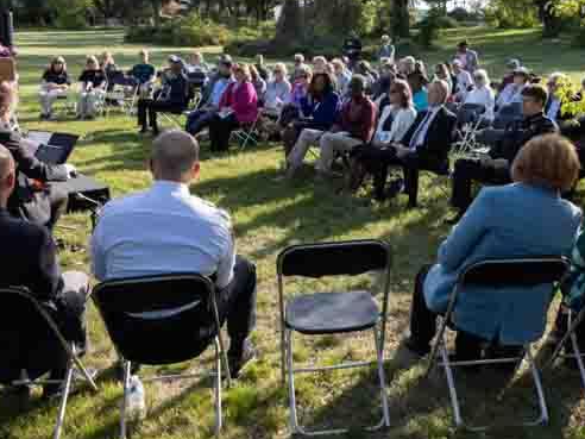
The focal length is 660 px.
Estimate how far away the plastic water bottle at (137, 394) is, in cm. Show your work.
Edges: (136, 374), (135, 419)
True span ≈ 23.1 cm
Apparent span = √((136 − 135)² + (419 − 374)²) = 45 px
Distance from the camera = focal length × true span / apparent span = 660 × 23.1 / 45 = 338.8 cm
